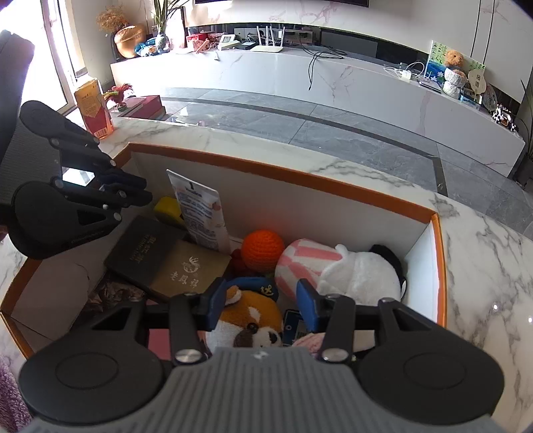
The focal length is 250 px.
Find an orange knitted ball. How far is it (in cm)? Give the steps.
Location: (263, 248)
Edge pixels: (252, 269), (270, 230)
Size in the image = sqrt((270 - 252)^2 + (269 - 230)^2) = 43 px
Real size ≈ 4.1 cm
Depth = focal length * real size / size in the image = 250 * 4.1 / 43 = 23.8 cm
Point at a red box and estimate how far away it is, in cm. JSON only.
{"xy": [143, 103], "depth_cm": 80.9}
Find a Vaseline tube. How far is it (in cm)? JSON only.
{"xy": [199, 213], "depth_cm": 20.9}
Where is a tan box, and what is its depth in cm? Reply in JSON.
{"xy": [189, 270], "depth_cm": 21.7}
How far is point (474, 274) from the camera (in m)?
0.25
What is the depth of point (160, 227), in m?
0.26
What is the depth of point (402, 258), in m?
0.20
